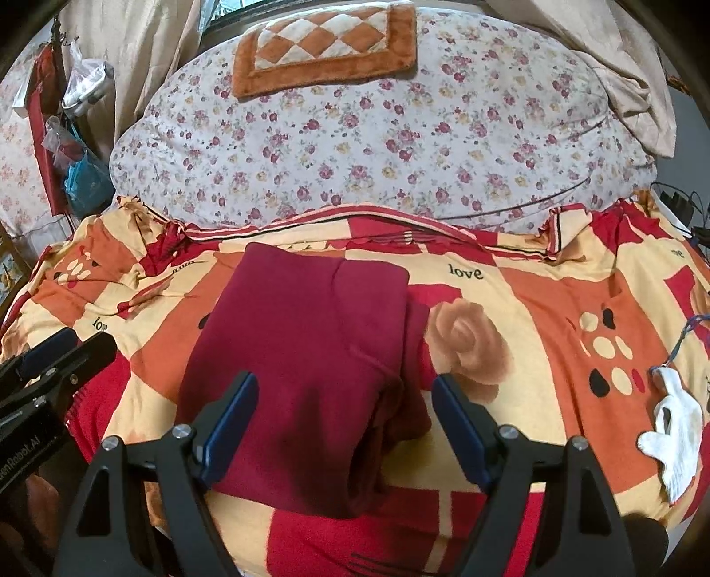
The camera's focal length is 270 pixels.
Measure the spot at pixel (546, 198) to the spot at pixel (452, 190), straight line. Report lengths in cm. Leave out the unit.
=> 19.8
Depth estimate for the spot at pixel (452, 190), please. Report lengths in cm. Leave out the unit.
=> 43.0
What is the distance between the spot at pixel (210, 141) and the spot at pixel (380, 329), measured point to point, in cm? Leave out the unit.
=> 61.9
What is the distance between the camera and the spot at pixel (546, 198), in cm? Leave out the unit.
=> 38.2
